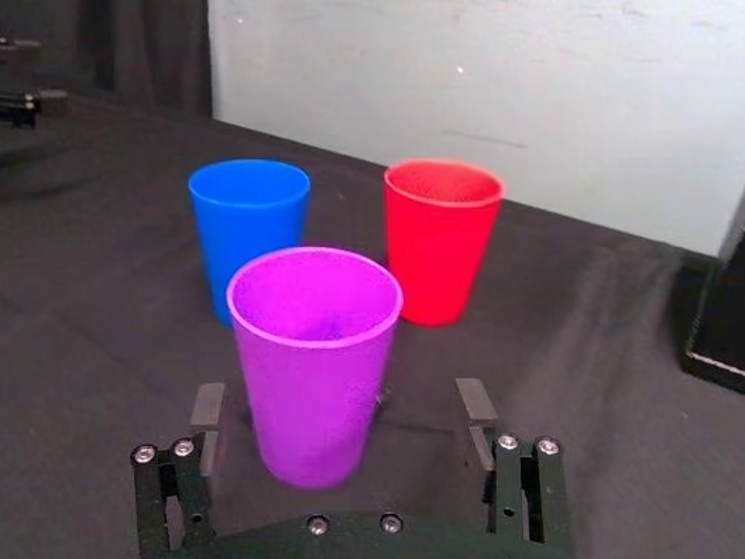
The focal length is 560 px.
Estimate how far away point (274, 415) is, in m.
0.199
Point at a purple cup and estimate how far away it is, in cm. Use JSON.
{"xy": [313, 308], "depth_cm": 24.3}
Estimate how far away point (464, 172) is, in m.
0.326
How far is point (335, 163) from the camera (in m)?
0.551
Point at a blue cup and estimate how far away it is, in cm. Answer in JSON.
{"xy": [229, 191], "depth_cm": 32.3}
